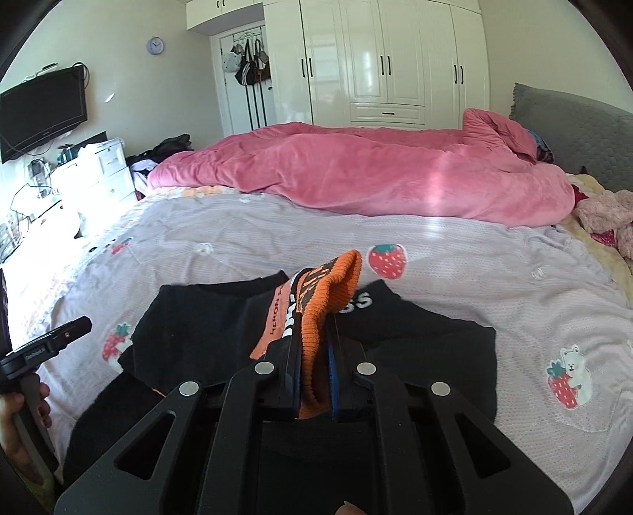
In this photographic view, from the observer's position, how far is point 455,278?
0.961ft

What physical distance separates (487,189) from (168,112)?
2794mm

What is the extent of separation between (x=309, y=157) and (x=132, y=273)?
0.447 metres

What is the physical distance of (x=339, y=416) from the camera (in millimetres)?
62

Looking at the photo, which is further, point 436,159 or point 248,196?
point 248,196

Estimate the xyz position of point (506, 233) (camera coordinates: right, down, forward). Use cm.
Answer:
(38.1, -5.4, 36.7)

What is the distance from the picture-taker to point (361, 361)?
8.0 centimetres

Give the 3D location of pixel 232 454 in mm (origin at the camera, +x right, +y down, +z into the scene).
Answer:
(-19, 45, 41)

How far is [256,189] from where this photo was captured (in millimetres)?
603

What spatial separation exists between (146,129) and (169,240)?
214.1 centimetres

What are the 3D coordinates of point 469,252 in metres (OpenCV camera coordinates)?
(0.247, -0.014, 0.329)

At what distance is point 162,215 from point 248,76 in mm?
2946

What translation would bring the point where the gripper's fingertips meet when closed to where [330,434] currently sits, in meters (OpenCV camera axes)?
(0.011, 0.101, 0.027)

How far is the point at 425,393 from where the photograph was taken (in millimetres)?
64

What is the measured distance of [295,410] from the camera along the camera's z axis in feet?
0.208

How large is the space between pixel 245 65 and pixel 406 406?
139.37 inches

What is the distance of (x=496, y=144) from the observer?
0.717 meters

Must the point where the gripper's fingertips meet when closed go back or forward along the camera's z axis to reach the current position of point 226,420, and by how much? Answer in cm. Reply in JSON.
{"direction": "back", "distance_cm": 7.8}

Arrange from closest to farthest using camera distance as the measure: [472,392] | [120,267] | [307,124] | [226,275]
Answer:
1. [472,392]
2. [226,275]
3. [120,267]
4. [307,124]

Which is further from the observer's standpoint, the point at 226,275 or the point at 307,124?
the point at 307,124

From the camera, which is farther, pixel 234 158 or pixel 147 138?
pixel 147 138

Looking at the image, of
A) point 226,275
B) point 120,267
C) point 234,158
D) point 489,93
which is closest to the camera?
point 226,275

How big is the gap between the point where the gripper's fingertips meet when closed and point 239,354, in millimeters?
116

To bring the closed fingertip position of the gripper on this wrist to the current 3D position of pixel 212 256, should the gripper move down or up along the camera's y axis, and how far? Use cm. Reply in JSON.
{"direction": "up", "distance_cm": 4.3}

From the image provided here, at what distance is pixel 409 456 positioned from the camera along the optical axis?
4.0 centimetres

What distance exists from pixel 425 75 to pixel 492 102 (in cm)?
83.3

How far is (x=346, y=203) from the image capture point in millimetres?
446
